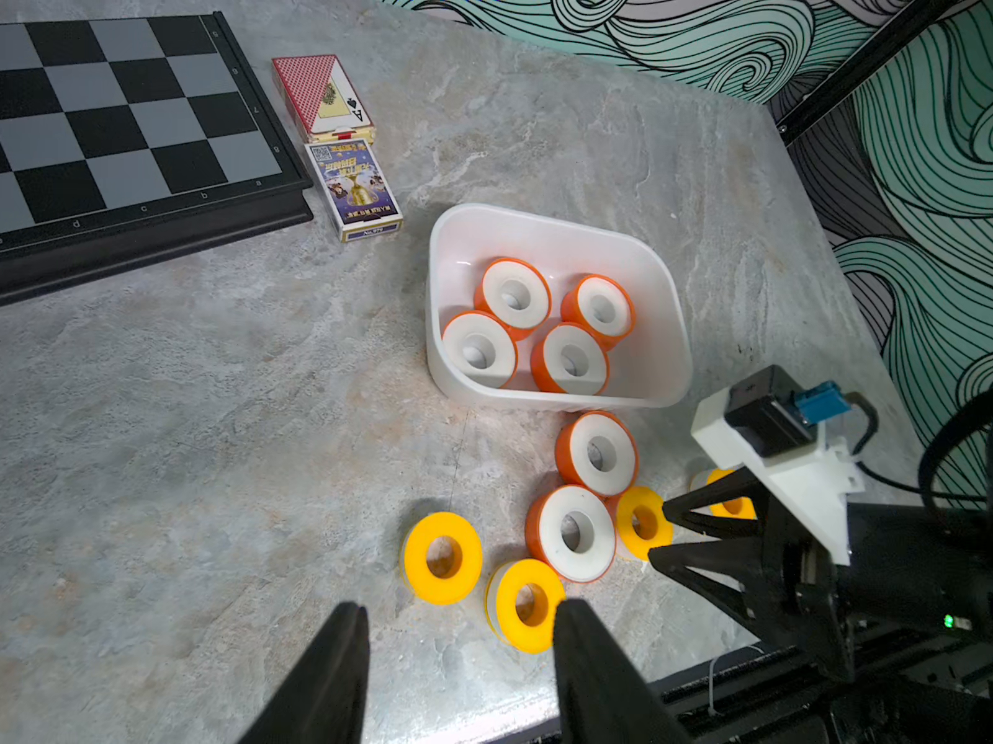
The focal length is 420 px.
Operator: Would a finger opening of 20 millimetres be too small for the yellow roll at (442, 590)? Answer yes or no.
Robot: yes
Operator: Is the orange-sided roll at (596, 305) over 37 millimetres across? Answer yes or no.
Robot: yes
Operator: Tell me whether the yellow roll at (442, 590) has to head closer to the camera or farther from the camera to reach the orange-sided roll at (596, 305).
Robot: farther
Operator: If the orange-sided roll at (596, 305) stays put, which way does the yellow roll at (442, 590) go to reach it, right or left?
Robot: right
